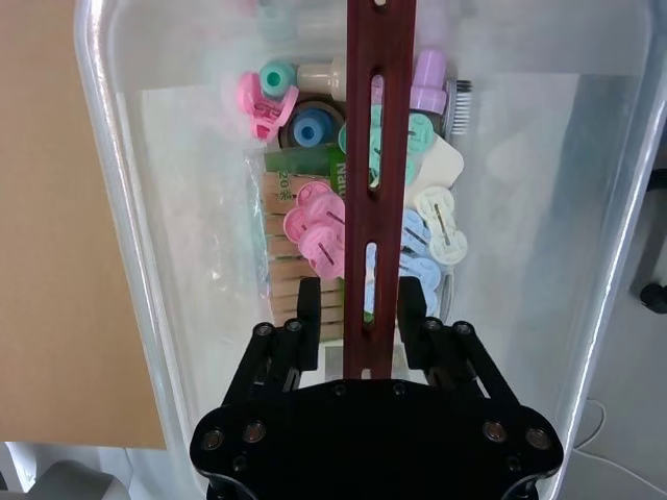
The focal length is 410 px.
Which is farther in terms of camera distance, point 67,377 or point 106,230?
point 67,377

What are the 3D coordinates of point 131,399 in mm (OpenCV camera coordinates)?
(-217, 162, 441)

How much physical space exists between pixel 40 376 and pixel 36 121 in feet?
0.893

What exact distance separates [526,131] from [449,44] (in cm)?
7.6

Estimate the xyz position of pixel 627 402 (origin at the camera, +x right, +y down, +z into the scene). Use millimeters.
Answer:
(746, 382, 1018)

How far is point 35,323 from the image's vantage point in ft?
1.336

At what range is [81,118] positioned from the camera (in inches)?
12.84

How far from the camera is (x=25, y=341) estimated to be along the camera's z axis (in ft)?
1.366

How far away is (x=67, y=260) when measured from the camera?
379 millimetres

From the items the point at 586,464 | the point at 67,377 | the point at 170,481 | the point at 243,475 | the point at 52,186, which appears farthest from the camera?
the point at 586,464

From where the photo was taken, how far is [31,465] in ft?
2.097

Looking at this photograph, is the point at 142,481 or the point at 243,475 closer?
the point at 243,475

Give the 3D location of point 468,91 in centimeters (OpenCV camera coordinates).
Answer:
(9.0, -10.4, 26.6)

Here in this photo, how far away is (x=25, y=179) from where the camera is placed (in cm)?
34.8

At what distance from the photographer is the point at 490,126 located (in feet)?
0.893

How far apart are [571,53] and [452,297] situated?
0.605ft

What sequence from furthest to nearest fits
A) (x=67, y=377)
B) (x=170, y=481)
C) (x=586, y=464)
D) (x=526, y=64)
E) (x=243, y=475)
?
1. (x=586, y=464)
2. (x=170, y=481)
3. (x=67, y=377)
4. (x=526, y=64)
5. (x=243, y=475)

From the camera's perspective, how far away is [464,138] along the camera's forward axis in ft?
0.914

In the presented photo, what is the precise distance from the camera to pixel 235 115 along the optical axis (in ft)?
0.924

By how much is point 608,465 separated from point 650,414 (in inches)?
7.61

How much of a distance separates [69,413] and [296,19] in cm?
46.7

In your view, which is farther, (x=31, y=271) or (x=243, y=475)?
(x=31, y=271)

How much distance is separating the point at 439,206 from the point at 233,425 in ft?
0.683
